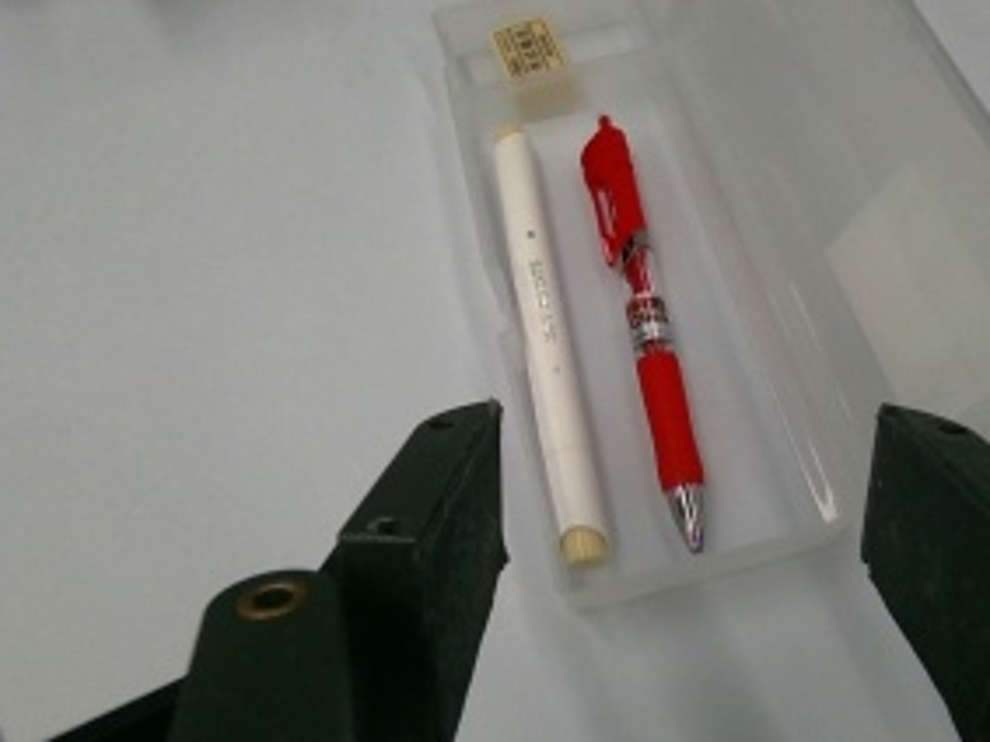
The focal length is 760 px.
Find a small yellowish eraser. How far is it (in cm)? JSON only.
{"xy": [526, 43], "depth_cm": 26.2}
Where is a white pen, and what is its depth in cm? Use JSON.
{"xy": [564, 428], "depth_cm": 20.2}
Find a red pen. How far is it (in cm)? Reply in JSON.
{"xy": [603, 155], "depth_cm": 24.1}
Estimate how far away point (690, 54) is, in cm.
27.1
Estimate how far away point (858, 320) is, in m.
0.184
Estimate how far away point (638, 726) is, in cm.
17.7
